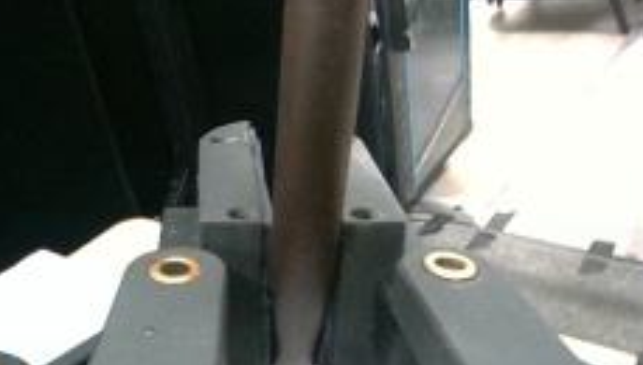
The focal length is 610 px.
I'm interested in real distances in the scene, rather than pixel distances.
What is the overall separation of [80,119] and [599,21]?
2812 mm

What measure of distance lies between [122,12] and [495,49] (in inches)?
87.53

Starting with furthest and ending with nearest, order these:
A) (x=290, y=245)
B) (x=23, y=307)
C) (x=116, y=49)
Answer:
1. (x=116, y=49)
2. (x=23, y=307)
3. (x=290, y=245)

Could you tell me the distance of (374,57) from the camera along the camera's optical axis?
58.98 inches

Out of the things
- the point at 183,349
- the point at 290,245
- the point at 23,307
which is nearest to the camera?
the point at 183,349

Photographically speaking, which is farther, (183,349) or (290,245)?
(290,245)

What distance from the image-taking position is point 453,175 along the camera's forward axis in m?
2.03

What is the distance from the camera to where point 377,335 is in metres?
0.09

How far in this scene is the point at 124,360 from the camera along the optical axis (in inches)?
2.27

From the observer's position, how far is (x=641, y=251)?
159.2 centimetres

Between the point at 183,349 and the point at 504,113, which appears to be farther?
the point at 504,113

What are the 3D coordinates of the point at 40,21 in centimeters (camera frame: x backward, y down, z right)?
(-117.2, -32.9, -56.8)

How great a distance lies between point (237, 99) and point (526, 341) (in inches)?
54.26

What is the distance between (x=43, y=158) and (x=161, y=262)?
4.242 feet

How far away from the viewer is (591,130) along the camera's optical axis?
2201mm

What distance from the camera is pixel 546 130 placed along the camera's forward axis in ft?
7.37

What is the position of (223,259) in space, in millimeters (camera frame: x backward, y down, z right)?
(-83, 11, -14)

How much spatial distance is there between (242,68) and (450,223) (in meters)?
0.78

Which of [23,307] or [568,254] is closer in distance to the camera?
[23,307]

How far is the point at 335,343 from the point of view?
8.7 centimetres

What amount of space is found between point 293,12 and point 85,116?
1.34 m

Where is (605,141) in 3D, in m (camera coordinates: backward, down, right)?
(-2.105, -0.130, 0.896)

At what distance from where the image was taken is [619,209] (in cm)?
176.2
